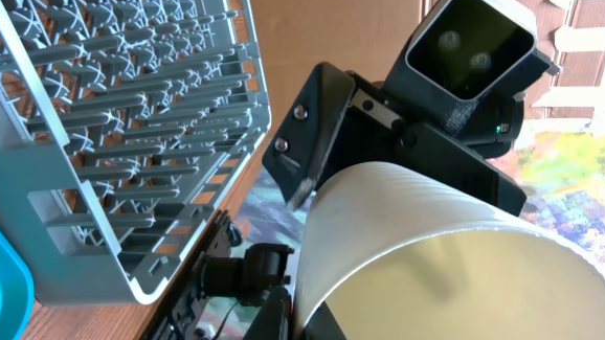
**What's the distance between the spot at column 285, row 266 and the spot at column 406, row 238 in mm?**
Approx. 459 millimetres

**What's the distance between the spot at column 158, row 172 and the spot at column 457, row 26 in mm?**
Approx. 376 millimetres

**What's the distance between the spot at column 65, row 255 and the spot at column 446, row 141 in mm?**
Approx. 296 millimetres

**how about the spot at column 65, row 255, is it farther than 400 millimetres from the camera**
No

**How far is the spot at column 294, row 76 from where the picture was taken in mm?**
Approx. 911 millimetres

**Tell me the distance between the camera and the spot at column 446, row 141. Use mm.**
Approx. 176 millimetres

